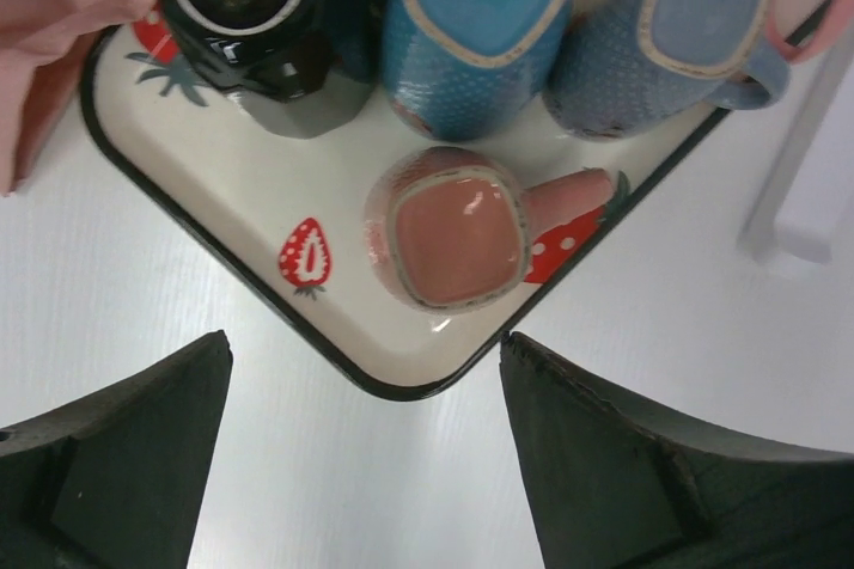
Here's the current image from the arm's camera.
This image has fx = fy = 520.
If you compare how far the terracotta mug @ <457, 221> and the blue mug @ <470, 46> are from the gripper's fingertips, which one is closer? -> terracotta mug
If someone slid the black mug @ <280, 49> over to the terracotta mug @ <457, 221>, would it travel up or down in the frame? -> down
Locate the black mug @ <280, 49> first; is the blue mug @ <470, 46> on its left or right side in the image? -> right
